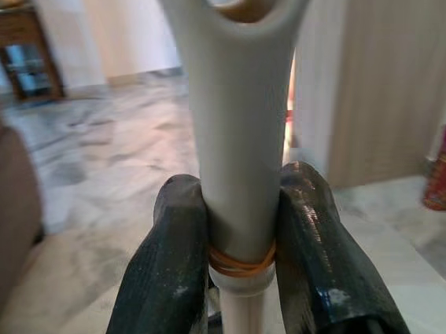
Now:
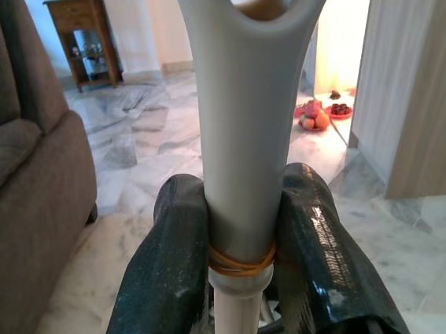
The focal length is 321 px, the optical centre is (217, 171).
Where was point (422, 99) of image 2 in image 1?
[344, 98]
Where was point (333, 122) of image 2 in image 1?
hidden
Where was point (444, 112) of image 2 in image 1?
[364, 109]
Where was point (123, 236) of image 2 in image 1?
[75, 252]
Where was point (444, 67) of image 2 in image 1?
[359, 69]
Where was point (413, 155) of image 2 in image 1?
[344, 149]
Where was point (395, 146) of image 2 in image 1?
[328, 142]
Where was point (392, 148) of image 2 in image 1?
[325, 144]
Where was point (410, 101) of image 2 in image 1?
[335, 101]
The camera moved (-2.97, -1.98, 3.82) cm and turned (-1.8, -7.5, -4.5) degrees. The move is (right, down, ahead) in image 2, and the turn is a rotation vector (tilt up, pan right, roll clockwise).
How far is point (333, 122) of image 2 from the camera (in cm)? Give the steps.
In image 1: hidden, so can't triangulate
Depth ≈ 160.8 cm
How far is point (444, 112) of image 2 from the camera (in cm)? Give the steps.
In image 1: (364, 109)
Lens distortion: small
Without the rotation = (364, 109) rotated by (1.8, 7.5, 4.5) degrees = (425, 108)
Disparity in x = 425 − 444 = -19 px
Pixels from centre = 425 − 217 = 208 px
Depth = (focal length × move right − pixels from centre × move ahead) ÷ disparity = (321 × (-2.97) − 208 × 3.82) ÷ (-19) = (-953.37 − 794.56) ÷ (-19) = -1747.93 ÷ (-19) = 92.0 cm
